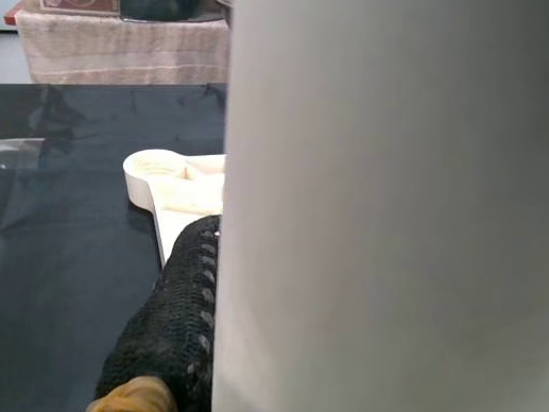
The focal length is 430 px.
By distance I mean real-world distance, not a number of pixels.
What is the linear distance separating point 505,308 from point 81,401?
0.246 m

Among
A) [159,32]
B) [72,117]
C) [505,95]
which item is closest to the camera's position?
[505,95]

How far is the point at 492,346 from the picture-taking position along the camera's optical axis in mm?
67

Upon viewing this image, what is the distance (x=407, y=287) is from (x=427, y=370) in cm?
1.6

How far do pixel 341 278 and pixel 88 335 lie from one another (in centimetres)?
25.8

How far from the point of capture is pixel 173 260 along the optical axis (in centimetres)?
8.1

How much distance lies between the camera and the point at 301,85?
62 millimetres

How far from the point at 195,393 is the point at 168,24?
102.4 cm

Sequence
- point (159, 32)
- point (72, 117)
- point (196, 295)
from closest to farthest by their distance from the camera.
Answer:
point (196, 295)
point (72, 117)
point (159, 32)

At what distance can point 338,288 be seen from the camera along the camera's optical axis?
6.8 centimetres

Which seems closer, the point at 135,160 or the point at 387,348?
the point at 387,348

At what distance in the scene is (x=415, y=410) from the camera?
7.2cm

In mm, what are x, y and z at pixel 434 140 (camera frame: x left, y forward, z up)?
(-20, 54, 8)

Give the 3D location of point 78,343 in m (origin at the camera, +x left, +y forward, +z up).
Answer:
(0.126, 0.270, -0.088)

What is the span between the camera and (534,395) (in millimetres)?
74

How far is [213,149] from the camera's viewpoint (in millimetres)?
498

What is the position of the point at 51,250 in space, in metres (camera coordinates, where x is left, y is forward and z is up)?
(0.178, 0.337, -0.035)

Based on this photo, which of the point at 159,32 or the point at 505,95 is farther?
the point at 159,32

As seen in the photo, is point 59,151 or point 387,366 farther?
point 59,151

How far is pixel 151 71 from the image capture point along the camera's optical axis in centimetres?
100.5

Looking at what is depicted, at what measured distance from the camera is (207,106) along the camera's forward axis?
59.7 cm
